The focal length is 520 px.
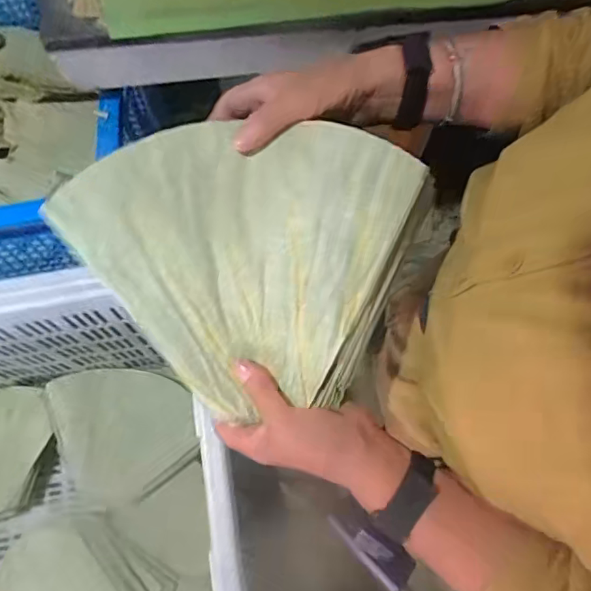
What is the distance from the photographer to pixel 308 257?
1.247 feet

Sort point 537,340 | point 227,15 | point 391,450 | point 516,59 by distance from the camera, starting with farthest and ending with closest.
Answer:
point 227,15 → point 516,59 → point 391,450 → point 537,340

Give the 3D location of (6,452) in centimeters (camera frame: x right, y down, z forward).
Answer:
(-54.4, 29.4, 98.1)

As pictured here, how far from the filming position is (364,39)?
597 millimetres

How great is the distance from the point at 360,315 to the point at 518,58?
243mm

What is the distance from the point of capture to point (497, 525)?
0.342 metres

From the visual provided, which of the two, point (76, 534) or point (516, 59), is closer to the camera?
point (516, 59)

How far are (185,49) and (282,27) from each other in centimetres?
11.0

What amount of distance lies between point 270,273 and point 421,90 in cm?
19.3

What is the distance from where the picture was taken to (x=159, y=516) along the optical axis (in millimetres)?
928

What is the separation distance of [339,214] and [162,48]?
0.335 metres

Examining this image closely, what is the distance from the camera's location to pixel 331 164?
378 mm

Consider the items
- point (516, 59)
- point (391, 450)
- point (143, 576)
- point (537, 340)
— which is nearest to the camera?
point (537, 340)

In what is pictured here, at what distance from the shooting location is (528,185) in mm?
307

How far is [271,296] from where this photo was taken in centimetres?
38.6

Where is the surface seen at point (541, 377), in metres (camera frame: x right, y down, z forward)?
(0.128, 0.043, 0.267)

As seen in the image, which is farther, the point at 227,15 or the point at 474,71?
the point at 227,15

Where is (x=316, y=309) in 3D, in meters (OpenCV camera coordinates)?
(0.015, 0.010, 0.379)

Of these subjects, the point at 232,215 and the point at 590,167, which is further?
the point at 232,215

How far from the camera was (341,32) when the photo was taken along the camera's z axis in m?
0.587

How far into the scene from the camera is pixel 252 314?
0.389 m

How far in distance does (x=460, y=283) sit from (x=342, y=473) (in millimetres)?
156

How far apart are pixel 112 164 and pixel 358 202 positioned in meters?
0.181
